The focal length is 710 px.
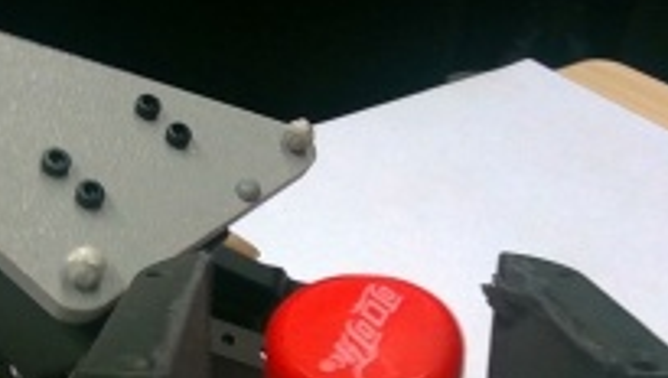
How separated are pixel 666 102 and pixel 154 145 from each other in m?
0.573

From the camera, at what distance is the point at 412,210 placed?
0.471 metres

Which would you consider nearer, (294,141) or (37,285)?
(37,285)

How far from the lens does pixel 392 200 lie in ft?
1.576

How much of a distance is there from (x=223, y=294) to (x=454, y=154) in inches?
14.69

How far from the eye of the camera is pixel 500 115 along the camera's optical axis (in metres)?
0.571

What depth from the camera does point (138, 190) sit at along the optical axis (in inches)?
4.36

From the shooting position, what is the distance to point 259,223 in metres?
0.463

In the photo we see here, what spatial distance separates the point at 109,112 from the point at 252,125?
0.026m

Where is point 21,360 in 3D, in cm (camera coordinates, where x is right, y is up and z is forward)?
(-5.8, -3.2, 12.5)

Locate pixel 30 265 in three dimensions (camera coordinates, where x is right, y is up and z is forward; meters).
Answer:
(-0.042, -0.011, 0.096)

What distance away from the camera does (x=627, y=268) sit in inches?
16.47

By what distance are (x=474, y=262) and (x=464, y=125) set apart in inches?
6.41

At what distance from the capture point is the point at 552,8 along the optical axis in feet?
4.673

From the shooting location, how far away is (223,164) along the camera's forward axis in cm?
12.2

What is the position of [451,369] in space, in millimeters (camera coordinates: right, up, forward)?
(14, -22, 86)

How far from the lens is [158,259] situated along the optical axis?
10.7 centimetres

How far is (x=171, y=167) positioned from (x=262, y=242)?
0.332 meters
